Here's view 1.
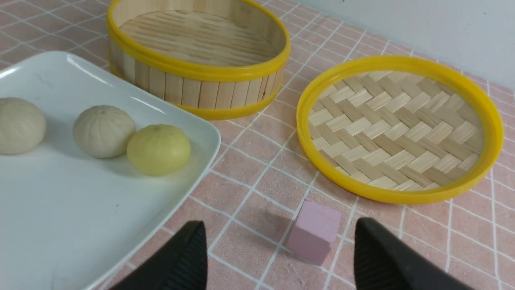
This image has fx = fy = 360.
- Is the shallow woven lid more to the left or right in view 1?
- Right
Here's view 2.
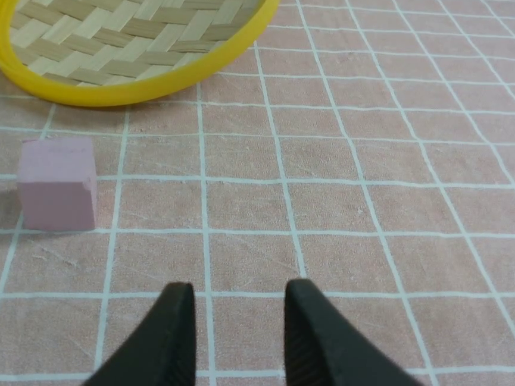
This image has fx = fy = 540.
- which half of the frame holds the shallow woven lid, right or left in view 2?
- Left
